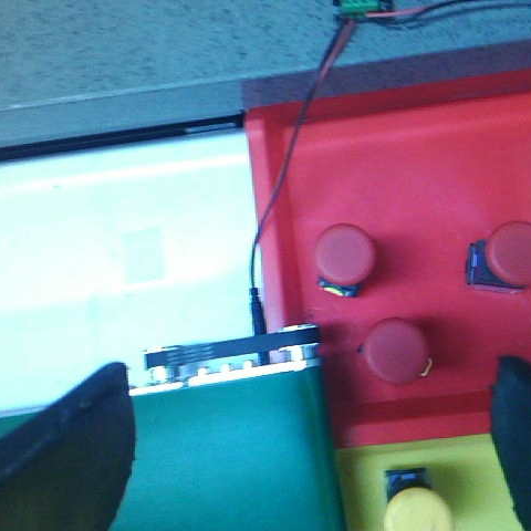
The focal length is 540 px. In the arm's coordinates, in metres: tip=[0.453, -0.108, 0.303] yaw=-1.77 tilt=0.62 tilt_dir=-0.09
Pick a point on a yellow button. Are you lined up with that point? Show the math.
Yellow button: at (417, 509)
Where the gripper would land if lowered vertically: (355, 395)
Gap right in the image ≈ 0.032 m
Gap up in the image ≈ -0.059 m
Image right, in the arm's axes = (cos(yaw), sin(yaw)) = (cos(-1.77), sin(-1.77)) = (-0.198, -0.980)
Image up, in the arm's axes = (-sin(yaw), cos(yaw)) = (0.980, -0.198)
Move = gap right · image right + gap up · image up = 0.032 · (-0.198, -0.980) + (-0.059) · (0.980, -0.198) = (-0.064, -0.020) m
Target = tip + move = (0.453, -0.108) + (-0.064, -0.020) = (0.389, -0.128) m
Distance to move = √((-0.064)² + (-0.020)²) = 0.067 m
Lined up (within 0.02 m)? 0.067 ≥ 0.02, so no
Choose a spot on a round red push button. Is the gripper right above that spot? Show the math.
Round red push button: at (518, 251)
Where the gripper would land if lowered vertically: (355, 395)
Gap right in the image ≈ 0.099 m
Gap up in the image ≈ 0.080 m
Image right, in the arm's axes = (cos(yaw), sin(yaw)) = (cos(-1.77), sin(-1.77)) = (-0.198, -0.980)
Image up, in the arm's axes = (-sin(yaw), cos(yaw)) = (0.980, -0.198)
Move = gap right · image right + gap up · image up = 0.099 · (-0.198, -0.980) + 0.080 · (0.980, -0.198) = (0.059, -0.113) m
Target = tip + move = (0.453, -0.108) + (0.059, -0.113) = (0.512, -0.221) m
Distance to move = √(0.059² + (-0.113)²) = 0.127 m
Lined up (within 0.02 m)? 0.127 ≥ 0.02, so no
